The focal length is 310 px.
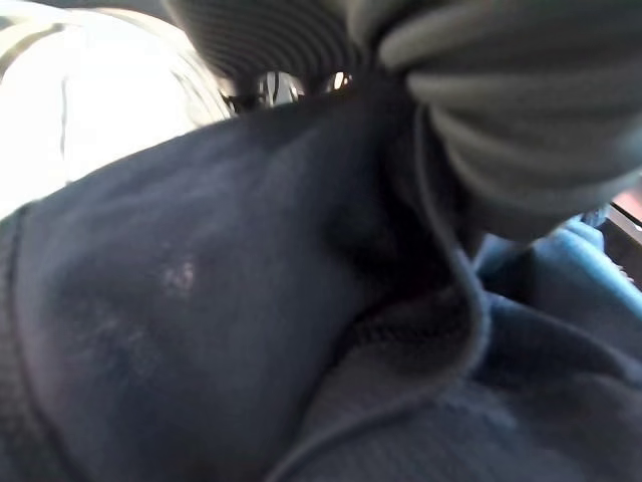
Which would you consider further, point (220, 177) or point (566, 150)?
point (220, 177)

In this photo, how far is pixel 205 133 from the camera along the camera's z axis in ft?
0.261

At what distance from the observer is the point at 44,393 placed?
56 mm

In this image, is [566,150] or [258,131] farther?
[258,131]

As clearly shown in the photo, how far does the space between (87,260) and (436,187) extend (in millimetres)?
73

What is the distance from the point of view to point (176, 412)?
0.059 meters

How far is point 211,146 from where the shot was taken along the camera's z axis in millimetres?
76

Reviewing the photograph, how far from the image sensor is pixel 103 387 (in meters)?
0.058

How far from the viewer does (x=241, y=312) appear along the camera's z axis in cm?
6.3

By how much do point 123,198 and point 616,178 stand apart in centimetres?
9.8

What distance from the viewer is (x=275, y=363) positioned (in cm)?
6.4

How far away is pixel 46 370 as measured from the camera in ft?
0.186

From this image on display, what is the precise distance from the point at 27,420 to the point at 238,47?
8.5cm

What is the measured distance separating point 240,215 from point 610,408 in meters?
0.079

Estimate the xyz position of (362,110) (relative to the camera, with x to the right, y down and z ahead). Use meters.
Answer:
(0.008, -0.035, 0.073)

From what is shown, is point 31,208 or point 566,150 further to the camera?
point 31,208

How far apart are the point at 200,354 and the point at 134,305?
0.66 inches

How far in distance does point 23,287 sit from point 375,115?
8.3 centimetres

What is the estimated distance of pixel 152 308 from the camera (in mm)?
62

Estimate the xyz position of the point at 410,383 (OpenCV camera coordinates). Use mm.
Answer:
(15, 23, 57)

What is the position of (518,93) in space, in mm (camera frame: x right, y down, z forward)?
(27, -24, 45)
